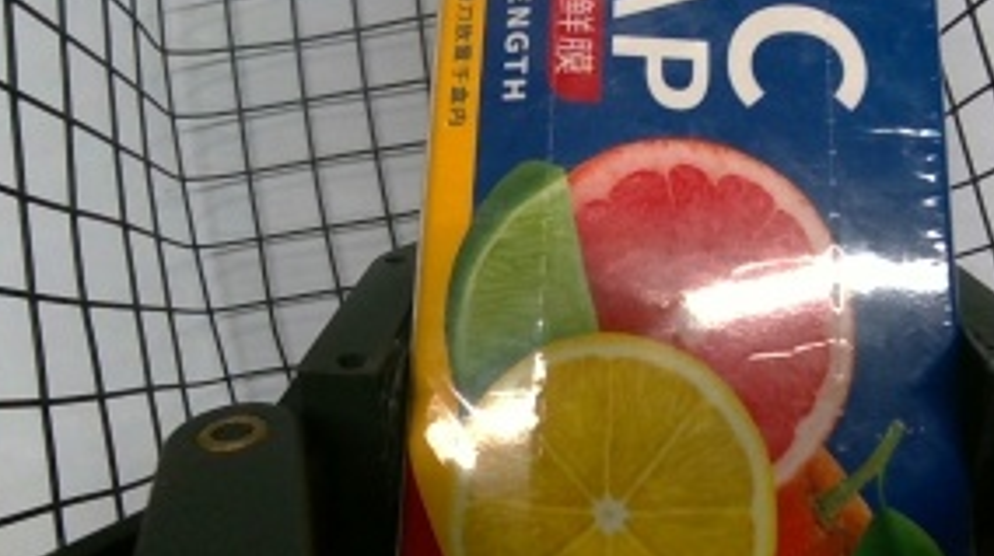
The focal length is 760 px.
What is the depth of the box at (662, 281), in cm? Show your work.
True span ~ 5.2 cm
Endpoints: (421, 281), (950, 281)
Span in pixels = 950 - 421 = 529 px
Distance = focal length * true span / span in pixels = 760 * 5.2 / 529 = 7.5 cm
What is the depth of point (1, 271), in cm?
16.7
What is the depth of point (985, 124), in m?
0.16
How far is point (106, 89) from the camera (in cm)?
17.0
